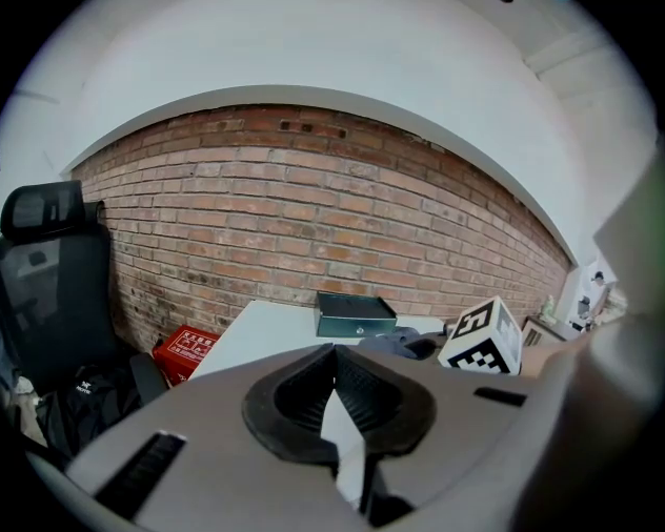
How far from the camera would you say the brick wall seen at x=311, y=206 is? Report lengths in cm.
~49.8 cm.
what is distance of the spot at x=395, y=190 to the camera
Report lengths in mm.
~501 mm.
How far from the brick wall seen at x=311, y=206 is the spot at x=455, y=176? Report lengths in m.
~0.584 m.
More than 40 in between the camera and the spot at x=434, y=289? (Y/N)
N.
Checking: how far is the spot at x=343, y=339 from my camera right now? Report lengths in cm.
~44.1 cm.
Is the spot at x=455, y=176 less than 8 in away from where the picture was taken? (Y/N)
N.
